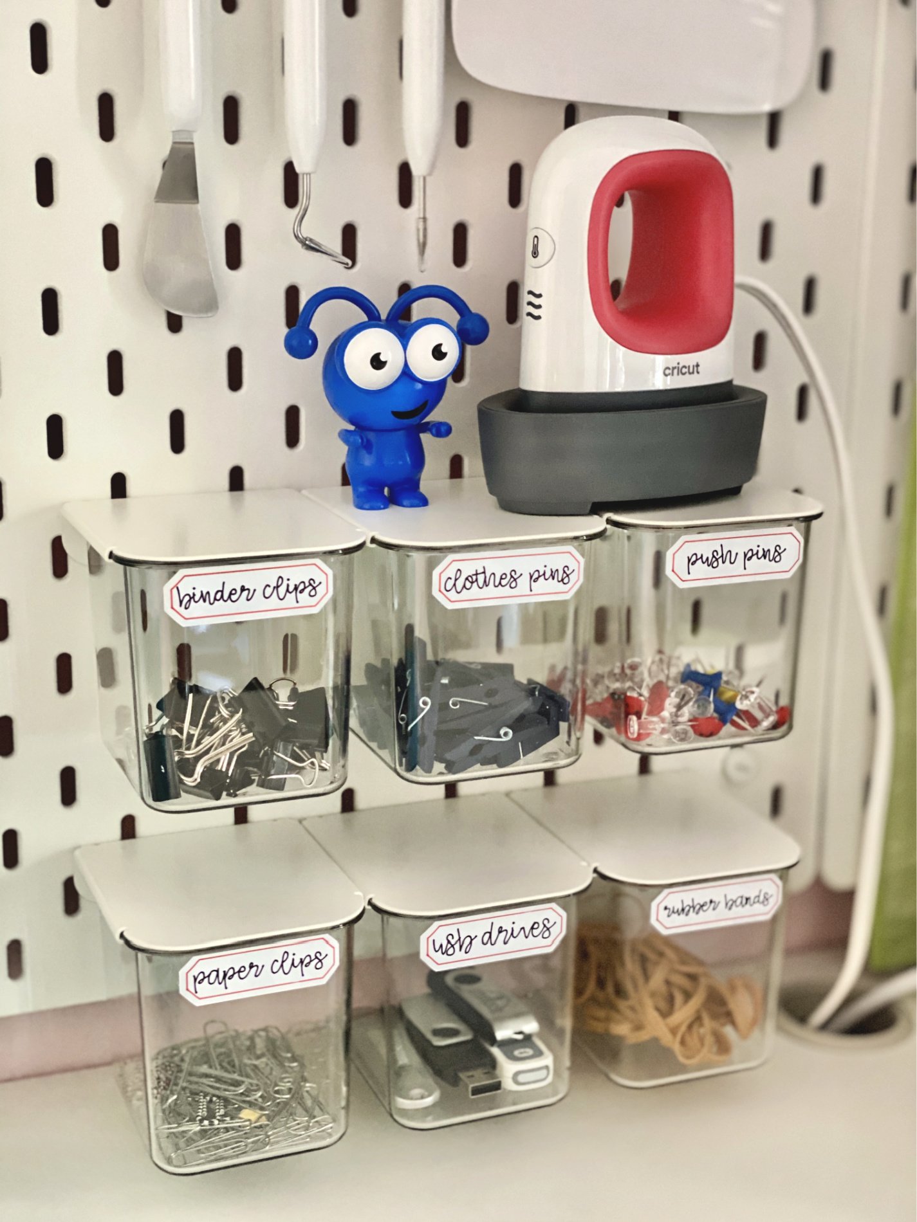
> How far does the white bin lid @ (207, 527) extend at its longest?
92 mm.
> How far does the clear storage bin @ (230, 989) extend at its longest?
107 mm.
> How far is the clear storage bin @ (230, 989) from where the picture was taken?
658 mm.
